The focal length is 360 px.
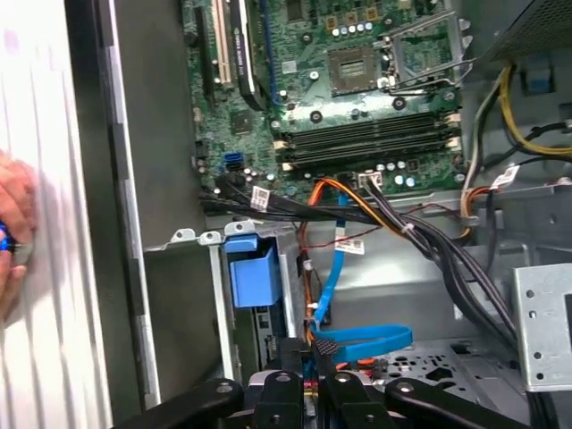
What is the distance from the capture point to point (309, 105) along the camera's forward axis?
1.097 feet

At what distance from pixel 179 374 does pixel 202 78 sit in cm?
26.6

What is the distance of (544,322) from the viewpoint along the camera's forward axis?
0.558 ft

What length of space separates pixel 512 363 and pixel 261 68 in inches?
10.78

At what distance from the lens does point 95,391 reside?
1.296ft

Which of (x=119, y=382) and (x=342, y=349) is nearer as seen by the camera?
(x=342, y=349)

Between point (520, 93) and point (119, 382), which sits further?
point (520, 93)

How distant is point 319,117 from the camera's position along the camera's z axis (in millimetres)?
331

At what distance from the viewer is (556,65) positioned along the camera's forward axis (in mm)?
306

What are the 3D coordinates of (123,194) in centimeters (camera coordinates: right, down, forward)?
(-9.0, -1.4, 19.9)

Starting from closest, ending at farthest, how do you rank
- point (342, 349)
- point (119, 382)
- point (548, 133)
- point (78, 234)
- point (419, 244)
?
point (342, 349), point (119, 382), point (419, 244), point (548, 133), point (78, 234)

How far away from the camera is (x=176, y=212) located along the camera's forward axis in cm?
27.8

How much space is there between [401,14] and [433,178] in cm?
15.1

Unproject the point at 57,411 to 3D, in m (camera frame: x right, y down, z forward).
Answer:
(-0.261, 0.223, 0.405)

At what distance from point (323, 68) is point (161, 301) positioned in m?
0.249

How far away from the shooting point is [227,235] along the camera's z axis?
20.1 cm

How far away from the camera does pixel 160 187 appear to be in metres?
0.251

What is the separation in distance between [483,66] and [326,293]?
227mm

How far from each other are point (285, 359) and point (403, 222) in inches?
6.31

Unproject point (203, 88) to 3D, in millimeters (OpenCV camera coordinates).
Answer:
(-78, -126, 344)

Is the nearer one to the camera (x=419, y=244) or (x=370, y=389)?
(x=370, y=389)

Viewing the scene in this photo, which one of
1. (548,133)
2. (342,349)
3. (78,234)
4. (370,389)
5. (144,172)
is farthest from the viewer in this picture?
(78,234)

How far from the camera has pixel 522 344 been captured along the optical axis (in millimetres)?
172
